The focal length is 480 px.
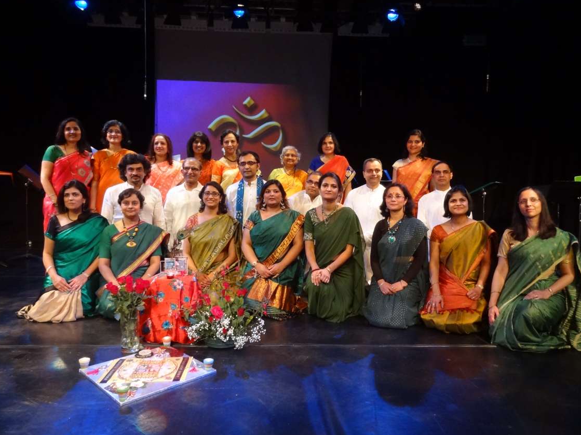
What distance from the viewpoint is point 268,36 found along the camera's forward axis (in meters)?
7.05

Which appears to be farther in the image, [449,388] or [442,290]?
[442,290]

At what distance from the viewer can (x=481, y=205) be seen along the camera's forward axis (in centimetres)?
728

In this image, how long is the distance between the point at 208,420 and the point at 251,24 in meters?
6.22

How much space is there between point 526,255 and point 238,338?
6.39ft

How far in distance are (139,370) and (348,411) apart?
44.5 inches

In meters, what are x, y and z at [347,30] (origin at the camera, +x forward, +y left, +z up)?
(7.44, -0.89, 2.92)

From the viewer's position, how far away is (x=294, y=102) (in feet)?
23.2

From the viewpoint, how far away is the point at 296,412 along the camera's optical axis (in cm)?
216

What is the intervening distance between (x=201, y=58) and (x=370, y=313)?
4.95m

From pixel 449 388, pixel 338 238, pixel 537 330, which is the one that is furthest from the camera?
pixel 338 238

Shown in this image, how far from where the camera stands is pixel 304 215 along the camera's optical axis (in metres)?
4.07

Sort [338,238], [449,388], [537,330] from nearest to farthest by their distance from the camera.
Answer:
[449,388] → [537,330] → [338,238]

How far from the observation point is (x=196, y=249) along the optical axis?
377 centimetres

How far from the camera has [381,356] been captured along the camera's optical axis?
287 cm

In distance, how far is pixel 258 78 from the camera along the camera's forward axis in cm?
704

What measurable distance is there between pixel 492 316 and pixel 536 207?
78 cm

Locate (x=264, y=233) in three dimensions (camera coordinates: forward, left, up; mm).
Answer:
(3807, 206, -123)

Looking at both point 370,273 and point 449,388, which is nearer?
point 449,388

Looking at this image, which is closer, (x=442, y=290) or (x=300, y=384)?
(x=300, y=384)

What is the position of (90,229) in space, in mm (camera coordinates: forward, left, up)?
(3758, 1566, -97)

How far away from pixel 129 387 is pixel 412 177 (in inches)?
133

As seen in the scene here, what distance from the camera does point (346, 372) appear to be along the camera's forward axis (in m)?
2.61
